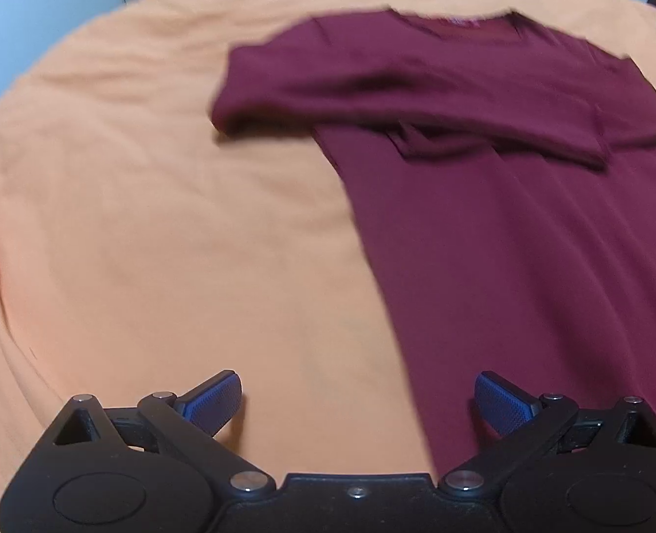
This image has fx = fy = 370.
In three-dimensional space, how far apart are the spot at 625,382 and the spot at 588,203 in cm?
13.8

The spot at 237,476 or the maroon T-shirt at 525,242, which one's closer?
spot at 237,476

At which pixel can you see an orange bedsheet, and how far away, in cm?
156,242, 22.9 cm

Measured from the camera, is the spot at 631,161 farther than the spot at 162,54?
nope

